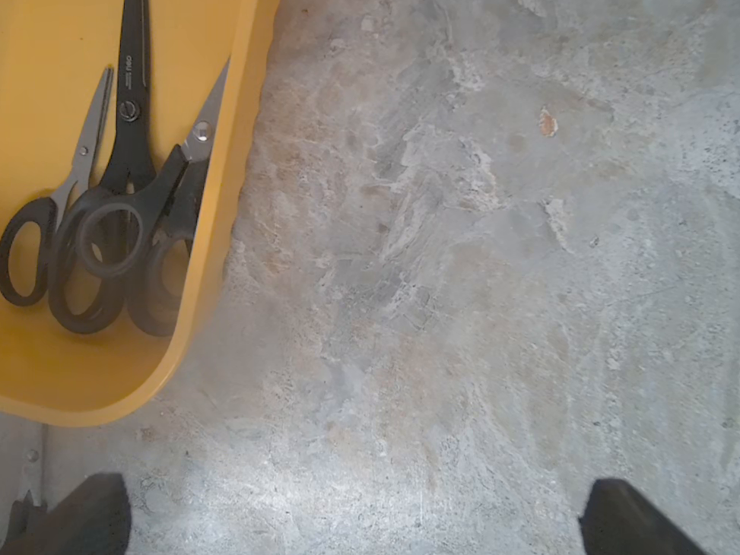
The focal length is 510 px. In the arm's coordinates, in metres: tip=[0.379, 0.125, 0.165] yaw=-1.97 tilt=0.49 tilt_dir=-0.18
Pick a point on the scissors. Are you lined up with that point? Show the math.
Scissors: pixel (43, 213)
Going straight down, the gripper lands at: (394, 325)
Offset right in the picture: about -0.177 m
Offset up in the picture: about 0.050 m
Picture right, in the arm's axes = (cos(yaw), sin(yaw)) = (cos(-1.97), sin(-1.97)) = (-0.389, -0.921)
Picture up, in the arm's axes = (-sin(yaw), cos(yaw)) = (0.921, -0.389)
Move = offset right * picture right + offset up * picture up = -0.177 * (-0.389, -0.921) + 0.050 * (0.921, -0.389) = (0.115, 0.144) m
New position = tip + move = (0.379, 0.125) + (0.115, 0.144) = (0.494, 0.269) m
Length of the move = sqrt(0.115^2 + 0.144^2) = 0.184 m
Lined up (within 0.02 m)? 0.184 >= 0.02, so no
